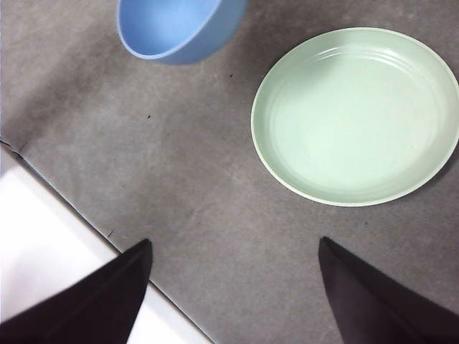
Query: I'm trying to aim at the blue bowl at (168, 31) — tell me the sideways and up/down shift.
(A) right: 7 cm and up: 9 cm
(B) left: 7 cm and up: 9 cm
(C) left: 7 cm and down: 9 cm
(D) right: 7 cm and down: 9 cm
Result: B
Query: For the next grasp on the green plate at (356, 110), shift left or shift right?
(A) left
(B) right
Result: B
